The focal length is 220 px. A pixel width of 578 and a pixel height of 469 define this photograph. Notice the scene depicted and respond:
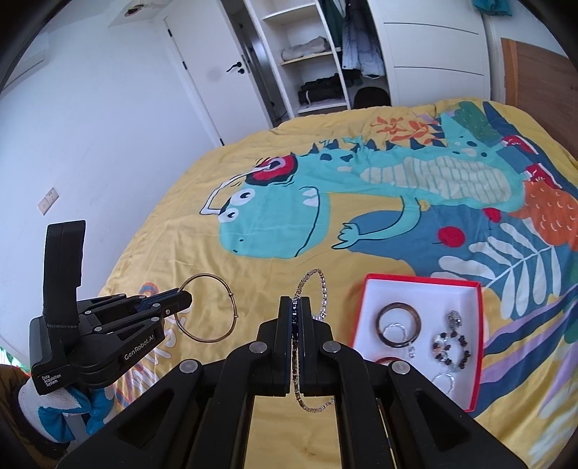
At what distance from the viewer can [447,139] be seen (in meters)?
0.575

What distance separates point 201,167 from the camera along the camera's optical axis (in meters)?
1.071

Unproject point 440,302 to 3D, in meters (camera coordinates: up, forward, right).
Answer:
(-0.095, 0.306, 0.244)

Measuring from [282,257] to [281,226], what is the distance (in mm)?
100

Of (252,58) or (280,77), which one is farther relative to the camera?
(252,58)

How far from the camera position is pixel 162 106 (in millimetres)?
1516

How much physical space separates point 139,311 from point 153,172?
191.8cm

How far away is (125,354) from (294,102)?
5.218 ft

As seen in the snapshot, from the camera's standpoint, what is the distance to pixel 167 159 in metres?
1.691

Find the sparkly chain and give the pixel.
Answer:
[320,289]

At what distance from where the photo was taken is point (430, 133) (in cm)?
61.8

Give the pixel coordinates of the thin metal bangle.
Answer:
(210,308)

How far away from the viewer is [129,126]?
4.120 feet

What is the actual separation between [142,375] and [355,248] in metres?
0.560

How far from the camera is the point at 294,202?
23.28 inches

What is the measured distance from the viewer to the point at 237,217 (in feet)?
2.058

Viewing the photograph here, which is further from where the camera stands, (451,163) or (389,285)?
(451,163)

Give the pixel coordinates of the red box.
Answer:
(477, 346)

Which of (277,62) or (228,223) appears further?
(277,62)

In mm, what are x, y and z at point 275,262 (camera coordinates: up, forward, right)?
(-36, 474, -40)
